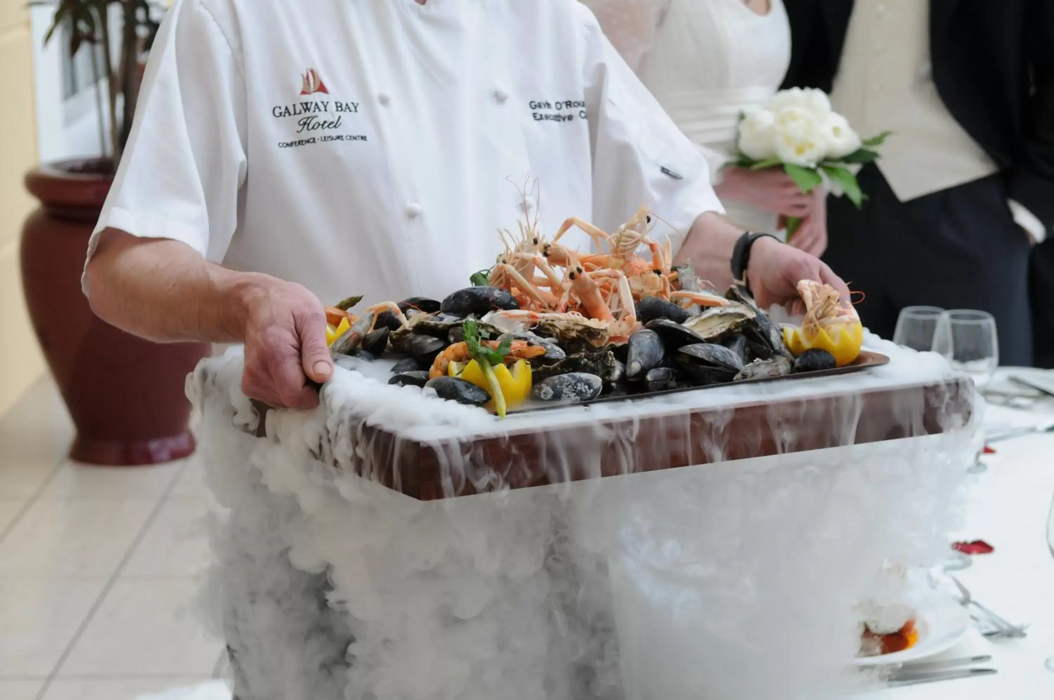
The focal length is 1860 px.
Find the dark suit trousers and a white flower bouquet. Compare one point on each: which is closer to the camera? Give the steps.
Dark suit trousers: at (935, 255), depth ≈ 335.9 cm
White flower bouquet: at (804, 144), depth ≈ 280.5 cm
Depths: 280.5 < 335.9
Answer: white flower bouquet
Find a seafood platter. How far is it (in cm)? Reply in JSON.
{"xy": [591, 327], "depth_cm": 173.5}
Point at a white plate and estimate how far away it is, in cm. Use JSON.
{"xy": [931, 632], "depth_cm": 189.4}
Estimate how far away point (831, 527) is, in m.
1.729
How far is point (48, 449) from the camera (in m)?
4.343
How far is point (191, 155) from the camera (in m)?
1.979
